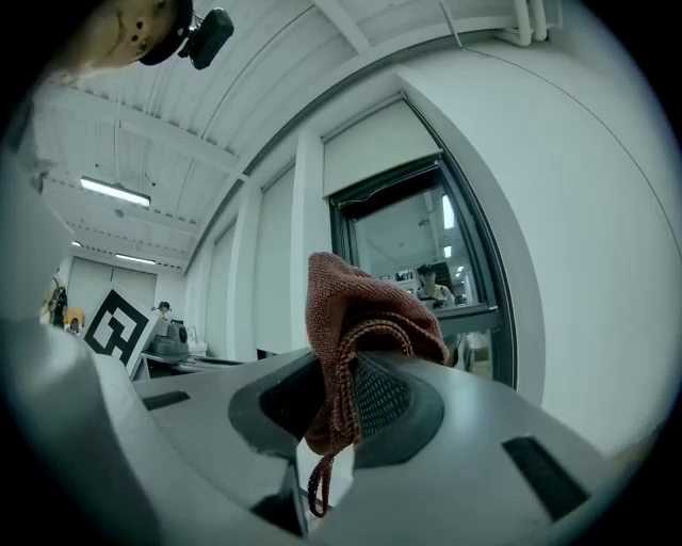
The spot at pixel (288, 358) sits 0.083 m from the camera.
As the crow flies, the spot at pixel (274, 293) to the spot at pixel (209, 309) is 1.992 m.
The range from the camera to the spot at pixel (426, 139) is 0.688 m.
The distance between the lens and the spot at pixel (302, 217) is 0.783 m.
